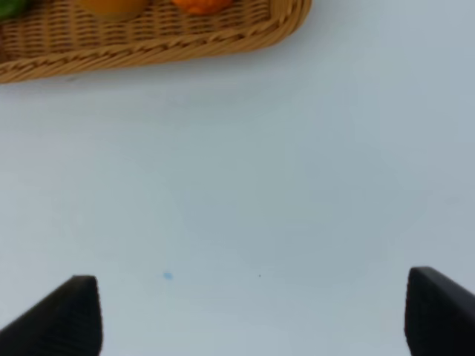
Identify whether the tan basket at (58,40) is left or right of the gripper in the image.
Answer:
left
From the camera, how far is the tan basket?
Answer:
~40 cm
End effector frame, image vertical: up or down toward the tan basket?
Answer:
up
